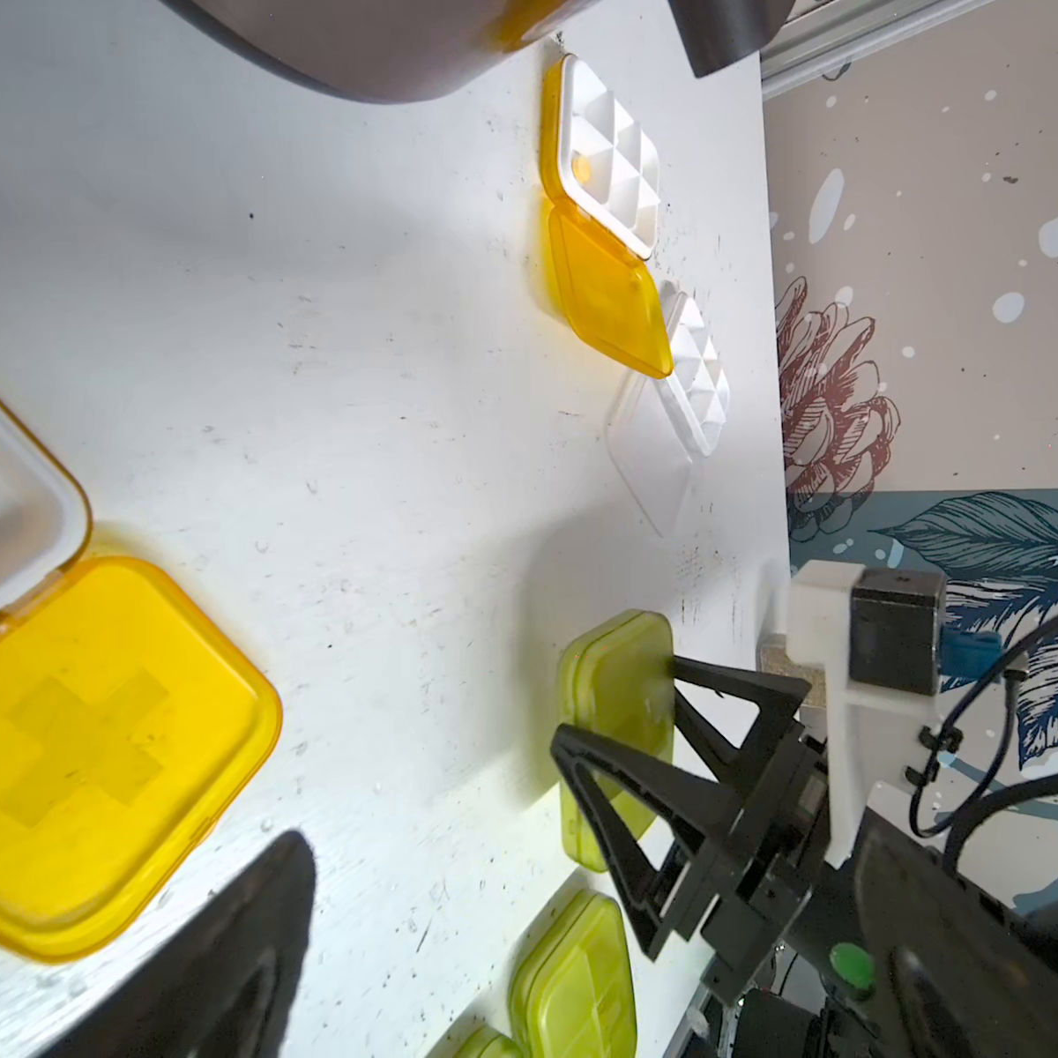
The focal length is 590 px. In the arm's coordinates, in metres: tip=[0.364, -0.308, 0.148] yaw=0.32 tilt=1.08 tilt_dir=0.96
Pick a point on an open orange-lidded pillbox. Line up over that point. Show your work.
Open orange-lidded pillbox: at (44, 749)
Where the gripper would land: (202, 734)
Offset right in the image: about -0.034 m
Offset up in the image: about 0.003 m
Image right, in the arm's axes = (cos(yaw), sin(yaw)) = (cos(0.32), sin(0.32)) = (0.949, 0.315)
Image up, in the arm's axes = (-sin(yaw), cos(yaw)) = (-0.315, 0.949)
Move = offset right * image right + offset up * image up = -0.034 * (0.949, 0.315) + 0.003 * (-0.315, 0.949) = (-0.033, -0.008) m
Goal = tip + move = (0.364, -0.308) + (-0.033, -0.008) = (0.331, -0.316) m
Length of the move = sqrt((-0.033)^2 + (-0.008)^2) = 0.034 m
Lined up before moving (within 0.02 m)? 0.034 >= 0.02, so no
